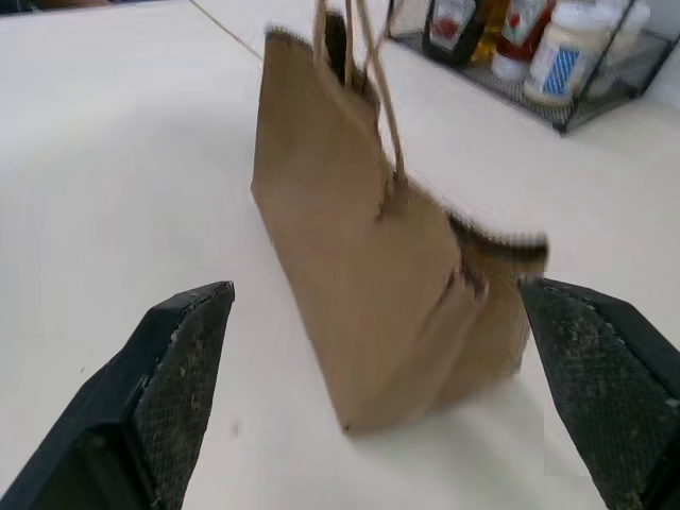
(1) The spot at 500,18 — depth? A rough figure will do.
Solution: 54 cm
(2) Guess how far the spot at 158,374 is from the lens. A rough figure will do.
Solution: 6 cm
(3) I'd like the distance from the camera to the spot at 252,177. A rough figure will do.
Solution: 33 cm
